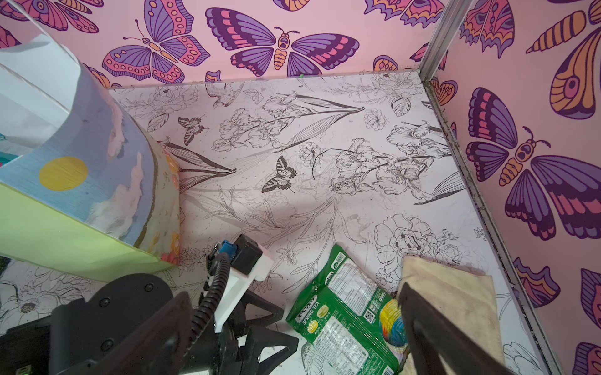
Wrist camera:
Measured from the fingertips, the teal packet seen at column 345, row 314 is 24.0cm away.
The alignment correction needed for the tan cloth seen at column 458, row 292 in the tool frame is 24.3cm to the right and 18.9cm down.
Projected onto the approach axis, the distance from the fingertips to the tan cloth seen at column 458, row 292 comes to 15.5cm.
